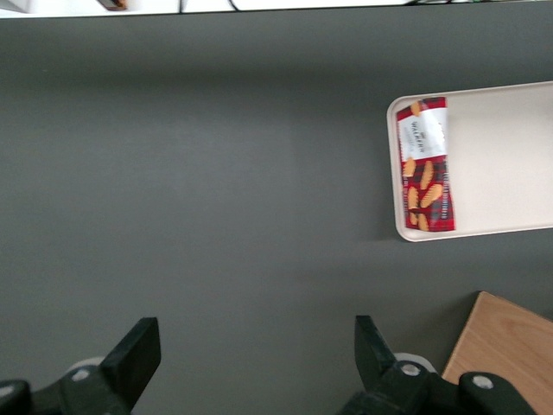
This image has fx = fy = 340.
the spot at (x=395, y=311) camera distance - 25 inches.
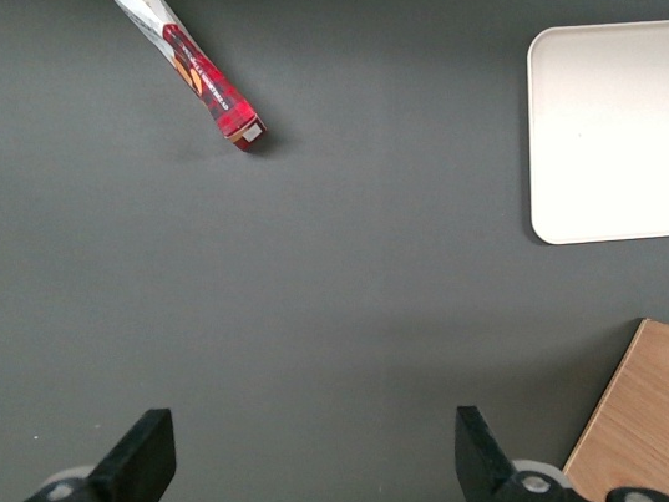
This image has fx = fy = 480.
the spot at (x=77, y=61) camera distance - 23 inches.
